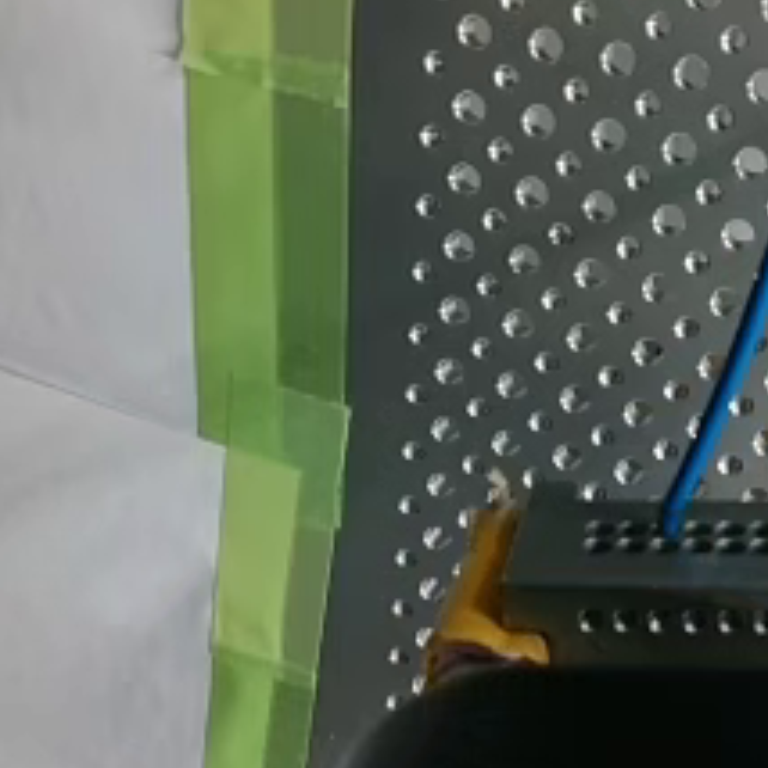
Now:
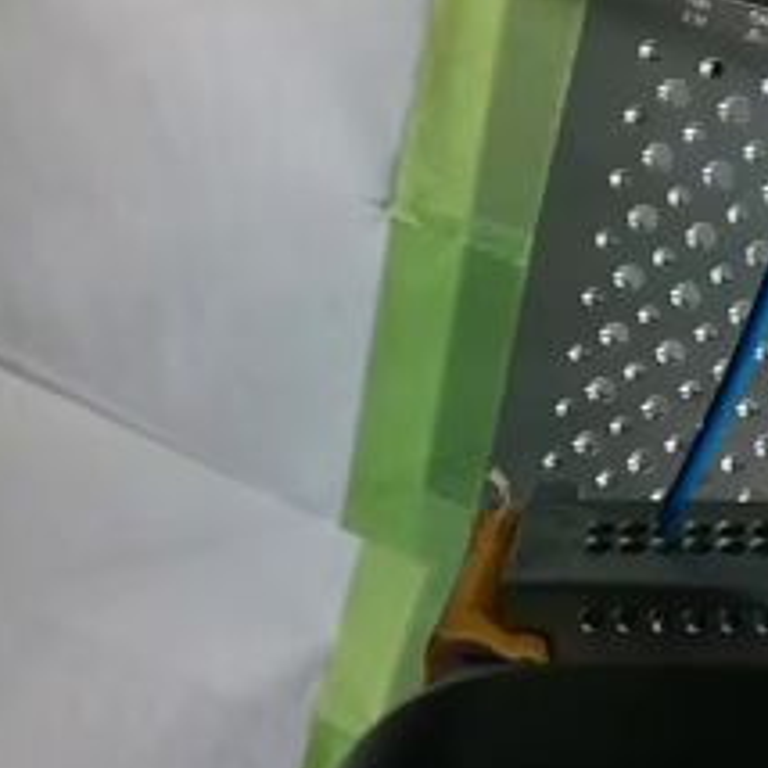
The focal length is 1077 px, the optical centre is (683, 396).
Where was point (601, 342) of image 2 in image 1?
[450, 190]
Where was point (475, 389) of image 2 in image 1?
[317, 261]
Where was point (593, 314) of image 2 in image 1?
[435, 156]
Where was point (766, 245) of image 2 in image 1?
[623, 49]
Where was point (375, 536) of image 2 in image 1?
[238, 444]
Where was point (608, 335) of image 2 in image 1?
[456, 181]
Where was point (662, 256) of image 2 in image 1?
[503, 76]
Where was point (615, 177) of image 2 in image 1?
out of view
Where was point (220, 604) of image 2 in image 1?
[88, 535]
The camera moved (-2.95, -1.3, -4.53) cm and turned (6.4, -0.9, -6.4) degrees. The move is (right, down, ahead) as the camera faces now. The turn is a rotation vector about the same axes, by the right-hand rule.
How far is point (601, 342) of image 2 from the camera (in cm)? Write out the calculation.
Match in image 1: (450, 190)
Lens distortion: small
Corrected for the turn = (450, 190) rotated by (-6.4, 0.9, 6.4) degrees = (489, 290)
Disparity in x = 489 - 601 = -112 px
Pixels from centre = 489 - 683 = -194 px
Depth = (focal length * move right - pixels from centre * move ahead) / disparity = (1077 * (-2.95) - (-194) * (-4.53)) / (-112) = (-3177.15 - 878.82) / (-112) = -4055.97 / (-112) = 36.2 cm
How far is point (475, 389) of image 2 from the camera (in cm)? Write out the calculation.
Match in image 1: (317, 261)
Lens distortion: small
Corrected for the turn = (317, 261) rotated by (-6.4, 0.9, 6.4) degrees = (350, 344)
Disparity in x = 350 - 475 = -125 px
Pixels from centre = 350 - 683 = -333 px
Depth = (focal length * move right - pixels from centre * move ahead) / disparity = (1077 * (-2.95) - (-333) * (-4.53)) / (-125) = (-3177.15 - 1508.49) / (-125) = -4685.64 / (-125) = 37.5 cm
